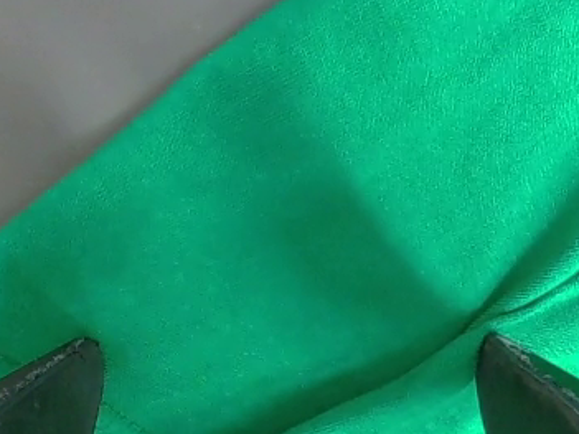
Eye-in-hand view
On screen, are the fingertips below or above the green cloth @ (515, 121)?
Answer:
below
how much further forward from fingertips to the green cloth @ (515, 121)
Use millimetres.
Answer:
22
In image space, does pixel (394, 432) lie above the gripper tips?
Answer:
no
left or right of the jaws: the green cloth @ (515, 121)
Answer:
right
